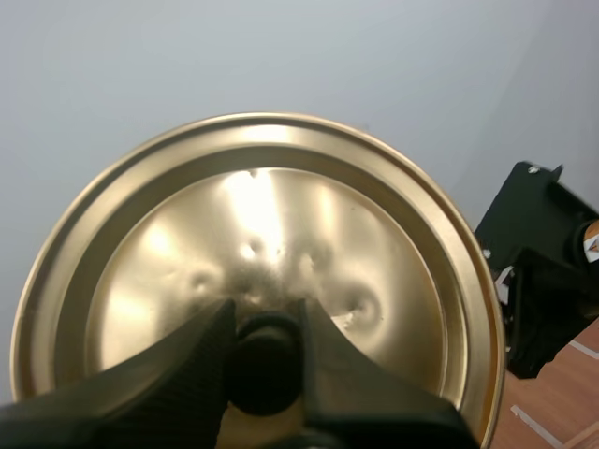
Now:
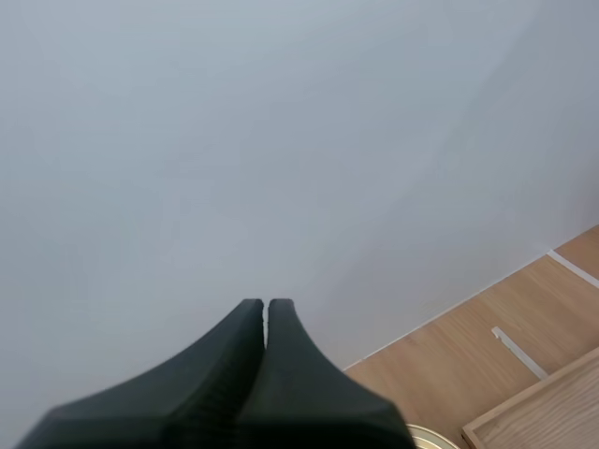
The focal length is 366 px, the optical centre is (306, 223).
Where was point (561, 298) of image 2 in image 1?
[571, 375]
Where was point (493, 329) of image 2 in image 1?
[511, 407]
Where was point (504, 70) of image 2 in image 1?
[458, 192]
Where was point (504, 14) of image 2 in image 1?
[447, 159]
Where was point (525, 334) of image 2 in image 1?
[541, 410]
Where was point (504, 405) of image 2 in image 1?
out of view
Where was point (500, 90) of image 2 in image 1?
[459, 205]
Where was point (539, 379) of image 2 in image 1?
out of view
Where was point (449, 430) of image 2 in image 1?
out of view
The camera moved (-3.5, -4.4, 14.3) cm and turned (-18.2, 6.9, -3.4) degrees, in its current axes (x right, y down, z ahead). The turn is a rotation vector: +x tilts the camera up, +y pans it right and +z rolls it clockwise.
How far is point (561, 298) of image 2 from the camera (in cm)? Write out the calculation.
Match in image 1: (571, 375)
Lens distortion: small
Corrected for the turn = (571, 375) rotated by (18.2, -6.9, 3.4) degrees = (488, 257)
Parallax in x = 488 − 561 = -73 px
Pixels from centre = 488 − 306 = 182 px
Depth = (focal length × move right − pixels from centre × move ahead) / parallax = (366 × (-3.5) − 182 × 14.3) / (-73) = (-1281 − 2602.6) / (-73) = -3883.6 / (-73) = 53.2 cm
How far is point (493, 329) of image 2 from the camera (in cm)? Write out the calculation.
Match in image 1: (511, 407)
Lens distortion: small
Corrected for the turn = (511, 407) rotated by (18.2, -6.9, 3.4) degrees = (434, 281)
Parallax in x = 434 − 493 = -59 px
Pixels from centre = 434 − 306 = 128 px
Depth = (focal length × move right − pixels from centre × move ahead) / parallax = (366 × (-3.5) − 128 × 14.3) / (-59) = (-1281 − 1830.4) / (-59) = -3111.4 / (-59) = 52.7 cm
